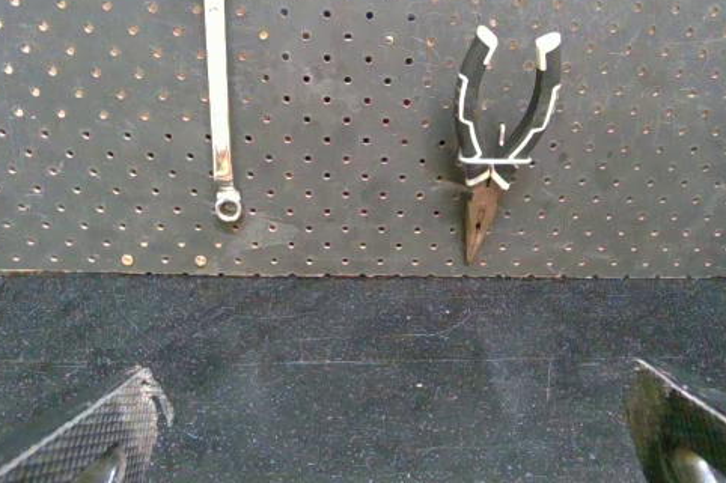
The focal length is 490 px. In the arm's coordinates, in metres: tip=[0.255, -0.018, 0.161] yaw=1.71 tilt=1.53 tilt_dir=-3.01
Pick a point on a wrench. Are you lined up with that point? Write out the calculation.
Wrench: pixel (217, 78)
Going straight down, the gripper lands: below the picture
Gap right in the picture ~ -0.112 m
Gap up in the picture ~ 0.223 m
Picture right, in the arm's axes = (cos(yaw), sin(yaw)) = (cos(1.71), sin(1.71)) = (-0.139, 0.990)
Picture up, in the arm's axes = (-sin(yaw), cos(yaw)) = (-0.990, -0.139)
Move = gap right * picture right + gap up * picture up = -0.112 * (-0.139, 0.990) + 0.223 * (-0.990, -0.139) = (-0.205, -0.142) m
Target = tip + move = (0.255, -0.018) + (-0.205, -0.142) = (0.050, -0.160) m
Distance to move = sqrt((-0.205)**2 + (-0.142)**2) = 0.249 m
Lined up (within 0.02 m)? 0.249 >= 0.02, so no
